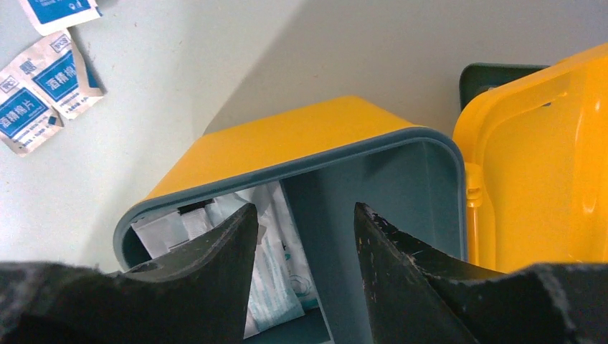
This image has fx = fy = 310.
The packets at (44, 97) have a depth from the camera of 220 mm.
Looking through the camera, the point at (241, 51) is about 224 mm away.
The depth at the point at (454, 166) is 133 mm.
From the viewpoint of this photo, the point at (57, 130) is 231 mm away.
For the point at (454, 237) versus the point at (304, 158), closer to the camera is the point at (304, 158).
As far as I can tell, the point at (121, 259) is 133 mm from the camera.
In camera coordinates, the point at (140, 186) has a depth of 256 mm.
